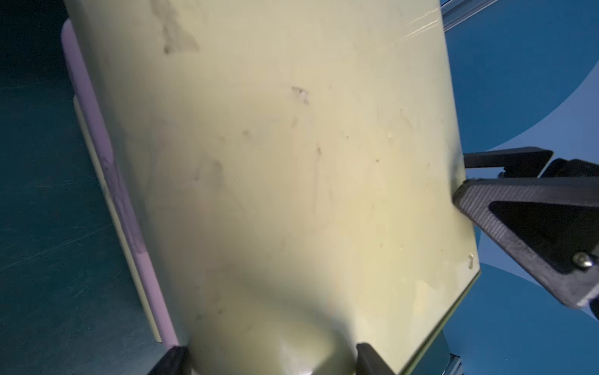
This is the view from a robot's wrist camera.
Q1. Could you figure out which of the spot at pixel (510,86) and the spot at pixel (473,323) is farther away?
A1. the spot at pixel (473,323)

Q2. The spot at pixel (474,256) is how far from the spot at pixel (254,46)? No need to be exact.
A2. 20 cm

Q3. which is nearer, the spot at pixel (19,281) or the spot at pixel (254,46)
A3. the spot at pixel (254,46)

